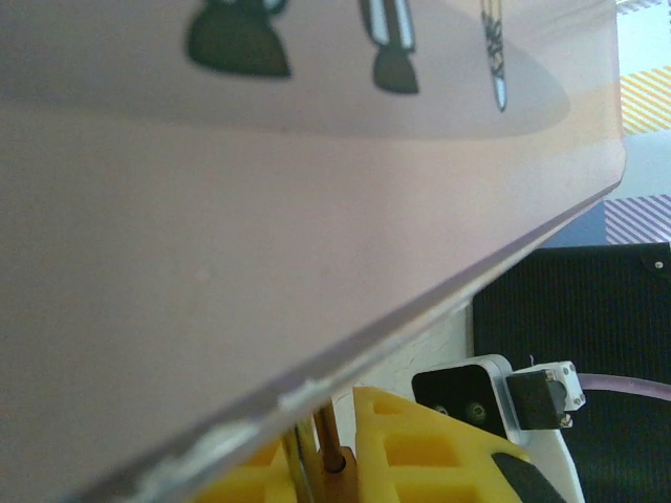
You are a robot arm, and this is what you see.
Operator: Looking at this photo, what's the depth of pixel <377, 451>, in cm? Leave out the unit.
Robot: 6.5
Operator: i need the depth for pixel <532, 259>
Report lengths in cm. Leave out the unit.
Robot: 45.6
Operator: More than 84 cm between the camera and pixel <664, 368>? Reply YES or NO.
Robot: NO
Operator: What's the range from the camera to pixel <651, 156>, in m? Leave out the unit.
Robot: 0.557
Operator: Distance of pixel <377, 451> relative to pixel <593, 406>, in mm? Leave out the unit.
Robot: 453
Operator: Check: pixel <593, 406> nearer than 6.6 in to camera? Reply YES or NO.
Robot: NO
